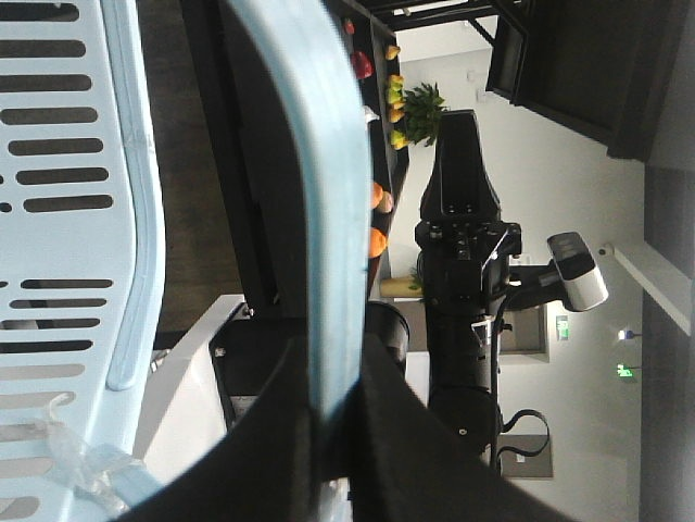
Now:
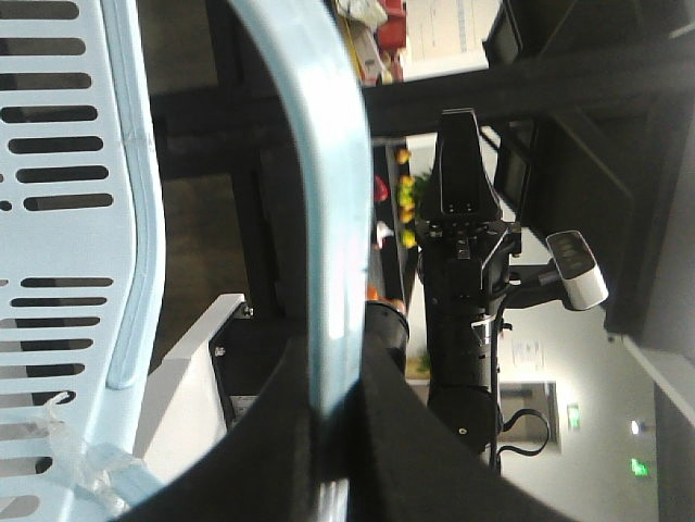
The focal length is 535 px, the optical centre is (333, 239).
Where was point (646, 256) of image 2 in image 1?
[660, 66]
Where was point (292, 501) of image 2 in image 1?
on the gripper
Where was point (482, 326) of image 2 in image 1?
moved
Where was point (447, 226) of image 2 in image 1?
moved
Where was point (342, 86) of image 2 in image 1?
moved
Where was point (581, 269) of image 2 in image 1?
moved
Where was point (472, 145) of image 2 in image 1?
moved
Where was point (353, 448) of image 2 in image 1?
on the gripper
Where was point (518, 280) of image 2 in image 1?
moved
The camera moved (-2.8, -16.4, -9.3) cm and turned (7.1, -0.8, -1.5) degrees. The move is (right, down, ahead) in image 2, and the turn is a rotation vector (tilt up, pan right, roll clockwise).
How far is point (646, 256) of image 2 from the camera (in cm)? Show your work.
Same point in image 1: (660, 66)
Lens distortion: small
Without the rotation = (660, 66) rotated by (-7.1, 0.8, 1.5) degrees = (664, 144)
Shift in y = 144 - 256 = -112 px
Pixels from centre = 144 - 239 = -95 px
Depth = (focal length · move down - pixels from centre · move ahead) / shift = (535 · (-16.4) - (-95) · (-9.3)) / (-112) = (-8774 - 883.5) / (-112) = -9657.5 / (-112) = 86.2 cm
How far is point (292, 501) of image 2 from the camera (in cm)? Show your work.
Same point in image 1: it moves with the camera, so can't triangulate
Depth by eye ≈ 6.1 cm
